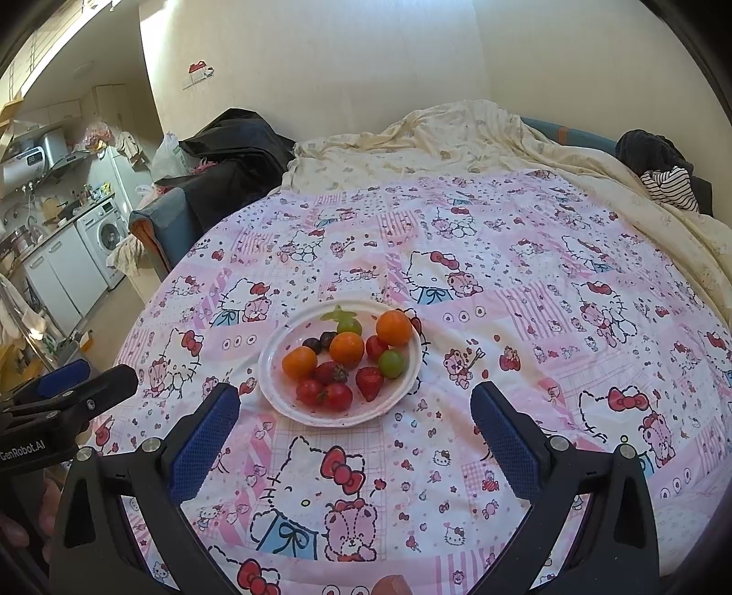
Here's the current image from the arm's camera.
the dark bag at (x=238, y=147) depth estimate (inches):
41
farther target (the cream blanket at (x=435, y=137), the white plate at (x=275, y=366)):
cream blanket
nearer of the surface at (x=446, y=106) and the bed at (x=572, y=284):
bed at (x=572, y=284)
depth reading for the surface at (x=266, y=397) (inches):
11
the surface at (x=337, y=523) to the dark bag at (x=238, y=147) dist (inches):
52
